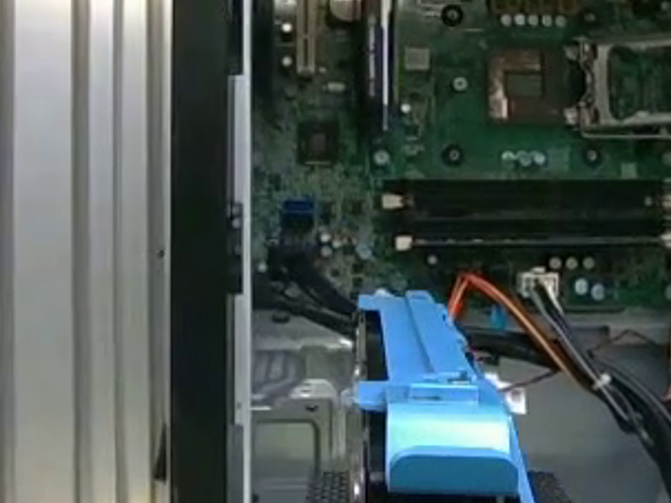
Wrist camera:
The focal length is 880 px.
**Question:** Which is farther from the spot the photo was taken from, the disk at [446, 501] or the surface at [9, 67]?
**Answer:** The surface at [9, 67].

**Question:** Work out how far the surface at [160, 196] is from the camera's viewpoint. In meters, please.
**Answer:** The surface at [160, 196] sits about 0.476 m away.

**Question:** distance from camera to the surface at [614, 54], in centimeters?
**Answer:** 45.9 cm or so.

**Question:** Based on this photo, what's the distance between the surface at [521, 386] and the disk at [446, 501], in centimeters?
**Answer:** roughly 31.0 cm

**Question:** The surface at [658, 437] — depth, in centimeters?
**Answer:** 39.9 cm, roughly.

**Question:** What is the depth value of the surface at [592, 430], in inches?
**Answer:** 18.2 in.

